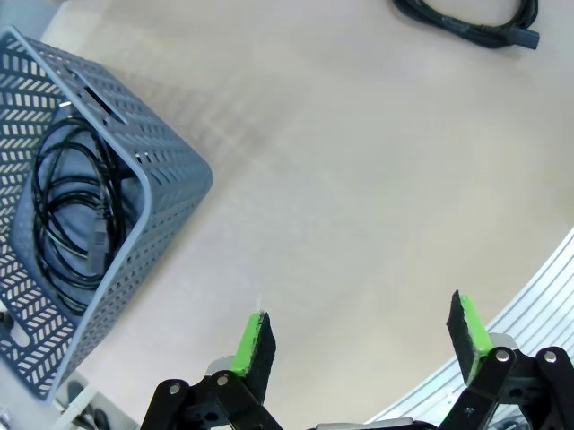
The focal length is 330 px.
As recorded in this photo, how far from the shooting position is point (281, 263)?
0.969 ft

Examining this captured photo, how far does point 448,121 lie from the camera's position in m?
0.25

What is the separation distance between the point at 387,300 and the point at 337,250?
0.228 ft

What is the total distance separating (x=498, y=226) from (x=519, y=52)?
0.562 ft

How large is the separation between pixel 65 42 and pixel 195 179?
260mm

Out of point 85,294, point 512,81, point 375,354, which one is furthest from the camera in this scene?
point 85,294

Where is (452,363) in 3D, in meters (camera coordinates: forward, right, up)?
(0.299, 0.178, -0.156)

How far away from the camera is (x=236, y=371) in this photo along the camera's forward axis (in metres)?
0.10

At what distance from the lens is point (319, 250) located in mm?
289

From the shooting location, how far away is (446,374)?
0.30 metres

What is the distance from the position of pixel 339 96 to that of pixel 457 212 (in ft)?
0.48

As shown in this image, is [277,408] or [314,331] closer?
[314,331]

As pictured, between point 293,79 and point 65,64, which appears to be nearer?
point 65,64

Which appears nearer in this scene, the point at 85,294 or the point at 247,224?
the point at 247,224

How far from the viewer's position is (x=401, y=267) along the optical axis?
0.927 ft

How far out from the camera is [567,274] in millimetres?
263

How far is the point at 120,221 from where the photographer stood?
9.85 inches

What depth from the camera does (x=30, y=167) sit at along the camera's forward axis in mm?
303

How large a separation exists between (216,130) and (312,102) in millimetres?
87

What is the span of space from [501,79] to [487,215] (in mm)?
129

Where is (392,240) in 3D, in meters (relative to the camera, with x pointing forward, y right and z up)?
(0.278, 0.092, -0.018)

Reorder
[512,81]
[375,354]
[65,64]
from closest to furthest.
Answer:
[65,64]
[512,81]
[375,354]

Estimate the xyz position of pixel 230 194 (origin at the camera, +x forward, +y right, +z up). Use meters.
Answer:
(0.287, -0.052, 0.022)
